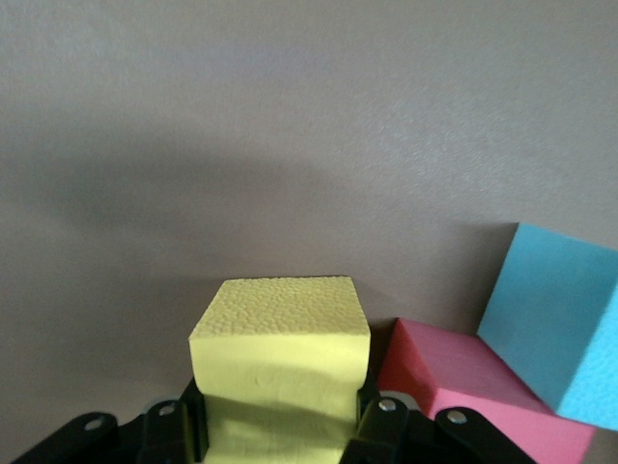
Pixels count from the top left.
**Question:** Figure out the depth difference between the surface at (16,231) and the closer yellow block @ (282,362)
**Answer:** 4.8 centimetres

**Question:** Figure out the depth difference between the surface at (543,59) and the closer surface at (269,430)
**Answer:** 3.2 centimetres

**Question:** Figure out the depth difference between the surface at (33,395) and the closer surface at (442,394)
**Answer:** 6.0 centimetres

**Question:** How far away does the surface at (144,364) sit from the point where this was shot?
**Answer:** 18.4 centimetres

